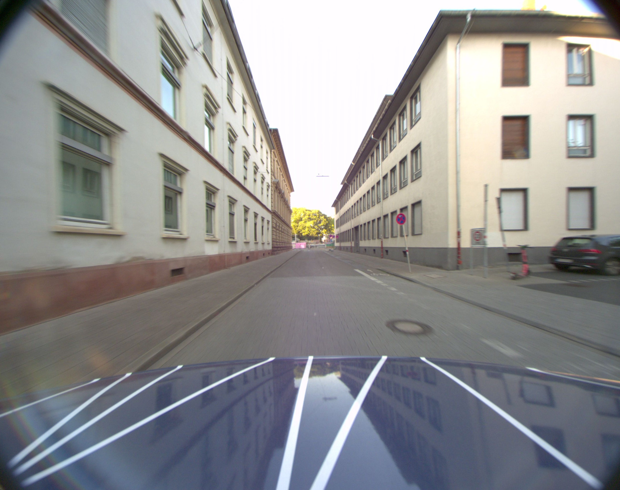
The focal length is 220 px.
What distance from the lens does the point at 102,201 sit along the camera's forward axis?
5.30 metres

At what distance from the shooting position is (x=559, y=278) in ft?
27.2

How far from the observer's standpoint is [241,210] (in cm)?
1557

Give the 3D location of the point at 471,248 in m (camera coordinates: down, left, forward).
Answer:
(0.08, -7.72, 10.47)

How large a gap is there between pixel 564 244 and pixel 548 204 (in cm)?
281

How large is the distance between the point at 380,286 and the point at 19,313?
890 cm

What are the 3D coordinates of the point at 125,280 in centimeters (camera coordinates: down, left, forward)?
(86, 478, 562)

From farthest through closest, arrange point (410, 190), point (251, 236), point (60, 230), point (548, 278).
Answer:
point (251, 236) → point (410, 190) → point (548, 278) → point (60, 230)

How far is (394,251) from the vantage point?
17.3 m

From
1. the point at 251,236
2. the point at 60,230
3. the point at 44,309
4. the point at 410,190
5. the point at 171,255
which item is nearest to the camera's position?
the point at 44,309

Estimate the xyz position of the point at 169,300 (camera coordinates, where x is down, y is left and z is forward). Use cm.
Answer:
(148, 393, 607)

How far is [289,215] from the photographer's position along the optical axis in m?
53.0

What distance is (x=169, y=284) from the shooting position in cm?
741

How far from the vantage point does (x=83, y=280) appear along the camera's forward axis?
4.59 metres

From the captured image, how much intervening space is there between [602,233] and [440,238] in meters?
7.46

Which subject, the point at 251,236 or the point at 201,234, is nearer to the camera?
the point at 201,234

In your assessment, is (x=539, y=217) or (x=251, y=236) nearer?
(x=539, y=217)

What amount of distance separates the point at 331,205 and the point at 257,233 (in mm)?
38408

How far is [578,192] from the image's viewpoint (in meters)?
10.6

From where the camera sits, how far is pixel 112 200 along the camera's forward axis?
212 inches

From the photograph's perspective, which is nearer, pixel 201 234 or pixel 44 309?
pixel 44 309

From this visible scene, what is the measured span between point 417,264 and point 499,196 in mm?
5304

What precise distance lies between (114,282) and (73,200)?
2166 mm
